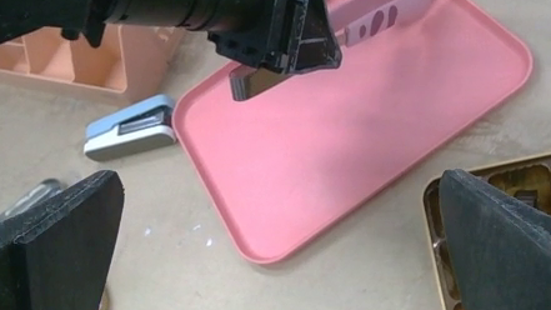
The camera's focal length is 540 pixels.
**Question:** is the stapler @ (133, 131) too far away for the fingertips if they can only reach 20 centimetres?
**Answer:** yes

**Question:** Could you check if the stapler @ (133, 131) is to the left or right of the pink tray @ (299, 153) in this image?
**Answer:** left

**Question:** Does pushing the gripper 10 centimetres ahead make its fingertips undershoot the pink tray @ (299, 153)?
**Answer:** yes

